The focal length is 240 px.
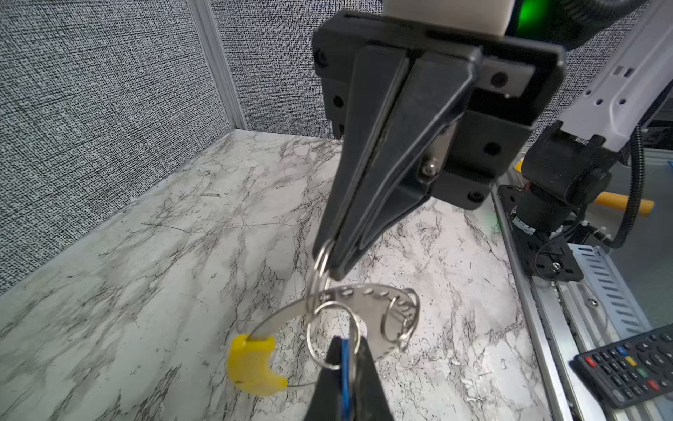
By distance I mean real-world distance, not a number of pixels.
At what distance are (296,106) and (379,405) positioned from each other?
74.9cm

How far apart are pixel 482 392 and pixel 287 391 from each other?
0.200 meters

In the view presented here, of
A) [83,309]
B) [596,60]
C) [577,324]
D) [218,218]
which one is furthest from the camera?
[596,60]

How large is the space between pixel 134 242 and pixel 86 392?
0.217m

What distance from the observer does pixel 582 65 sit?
499 mm

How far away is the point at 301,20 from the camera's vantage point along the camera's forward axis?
22.37 inches

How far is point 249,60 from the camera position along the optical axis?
2.156 ft

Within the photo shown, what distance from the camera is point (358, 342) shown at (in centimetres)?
8.6

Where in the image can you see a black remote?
(630, 367)

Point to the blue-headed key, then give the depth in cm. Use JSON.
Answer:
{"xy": [345, 367], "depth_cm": 7.5}

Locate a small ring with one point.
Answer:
(333,335)

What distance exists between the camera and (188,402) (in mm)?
240

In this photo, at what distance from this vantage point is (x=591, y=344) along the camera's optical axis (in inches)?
10.47

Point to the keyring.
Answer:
[335, 303]

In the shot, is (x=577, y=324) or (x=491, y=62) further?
(x=577, y=324)

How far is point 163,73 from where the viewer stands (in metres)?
0.550

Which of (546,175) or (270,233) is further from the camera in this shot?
(270,233)

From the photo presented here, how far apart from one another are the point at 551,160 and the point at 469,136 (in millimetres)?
290

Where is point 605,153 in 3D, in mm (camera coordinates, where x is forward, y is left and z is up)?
(277, -306, 71)

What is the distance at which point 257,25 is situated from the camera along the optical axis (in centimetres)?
59.9

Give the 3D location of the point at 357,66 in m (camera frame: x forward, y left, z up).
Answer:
(0.090, -0.004, 0.054)
